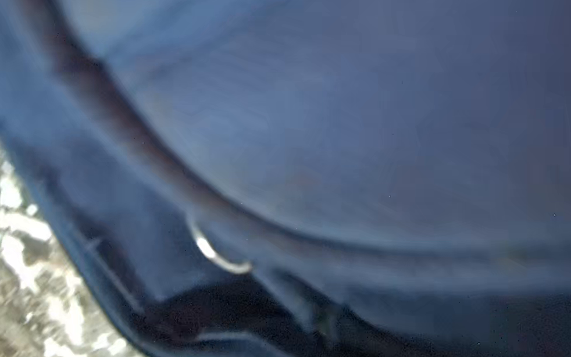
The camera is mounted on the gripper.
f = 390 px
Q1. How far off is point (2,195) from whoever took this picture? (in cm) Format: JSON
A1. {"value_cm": 14.3}

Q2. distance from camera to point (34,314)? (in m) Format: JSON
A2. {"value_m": 0.154}

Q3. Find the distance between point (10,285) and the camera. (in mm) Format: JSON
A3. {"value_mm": 155}

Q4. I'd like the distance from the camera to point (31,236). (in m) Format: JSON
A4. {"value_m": 0.143}

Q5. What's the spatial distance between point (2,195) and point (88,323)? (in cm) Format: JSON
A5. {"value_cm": 5.1}

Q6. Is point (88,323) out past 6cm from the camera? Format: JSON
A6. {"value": true}

